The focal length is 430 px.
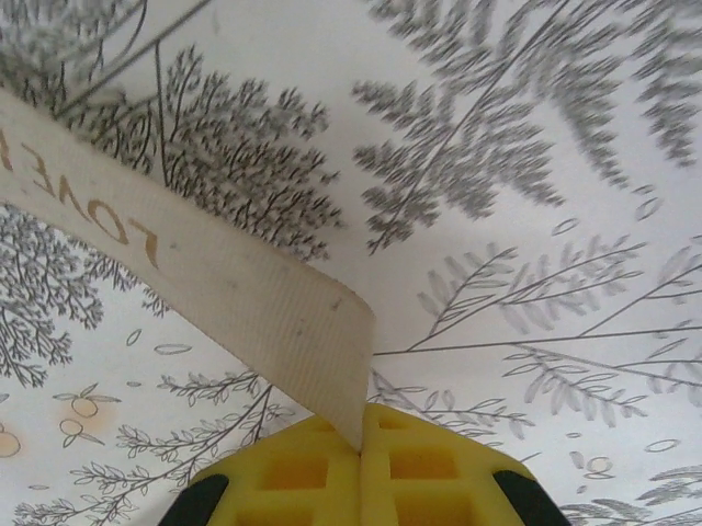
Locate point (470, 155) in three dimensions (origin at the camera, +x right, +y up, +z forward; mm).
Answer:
(23, 21, 85)

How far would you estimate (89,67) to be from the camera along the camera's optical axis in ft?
0.265

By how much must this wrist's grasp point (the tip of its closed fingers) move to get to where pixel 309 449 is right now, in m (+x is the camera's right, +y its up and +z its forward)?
(-0.009, 0.005, -0.023)

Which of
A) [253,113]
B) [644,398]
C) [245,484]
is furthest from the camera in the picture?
[644,398]

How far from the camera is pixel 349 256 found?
0.309ft

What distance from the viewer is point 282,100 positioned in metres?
0.082

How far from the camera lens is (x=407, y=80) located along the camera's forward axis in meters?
0.080

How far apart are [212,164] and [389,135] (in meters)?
0.037

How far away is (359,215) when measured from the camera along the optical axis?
9.1cm

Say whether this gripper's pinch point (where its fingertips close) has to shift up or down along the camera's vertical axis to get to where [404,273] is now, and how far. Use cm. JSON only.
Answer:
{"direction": "up", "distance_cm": 3.3}

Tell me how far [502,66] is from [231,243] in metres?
0.061

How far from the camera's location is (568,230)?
0.297ft

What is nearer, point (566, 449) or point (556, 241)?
point (556, 241)

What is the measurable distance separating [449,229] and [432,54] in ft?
0.113

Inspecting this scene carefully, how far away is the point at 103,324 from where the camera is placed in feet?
0.338

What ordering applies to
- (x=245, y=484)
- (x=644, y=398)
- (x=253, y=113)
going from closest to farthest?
(x=245, y=484) < (x=253, y=113) < (x=644, y=398)

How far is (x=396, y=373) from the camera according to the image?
106 mm

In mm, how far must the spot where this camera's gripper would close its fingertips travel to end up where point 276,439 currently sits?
25

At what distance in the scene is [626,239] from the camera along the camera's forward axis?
9.1 cm

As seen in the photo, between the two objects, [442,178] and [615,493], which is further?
[615,493]

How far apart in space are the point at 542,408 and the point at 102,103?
0.400 feet

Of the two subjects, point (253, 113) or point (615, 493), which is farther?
point (615, 493)

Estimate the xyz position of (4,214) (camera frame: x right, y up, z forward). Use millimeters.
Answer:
(-76, 11, 93)

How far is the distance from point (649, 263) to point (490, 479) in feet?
0.208

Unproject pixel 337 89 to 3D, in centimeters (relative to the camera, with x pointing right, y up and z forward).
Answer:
(-0.3, 3.3, 8.1)

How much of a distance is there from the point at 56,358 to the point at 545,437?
12.8 centimetres

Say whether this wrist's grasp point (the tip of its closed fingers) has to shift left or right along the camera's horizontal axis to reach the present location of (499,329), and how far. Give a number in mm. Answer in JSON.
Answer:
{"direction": "right", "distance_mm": 33}
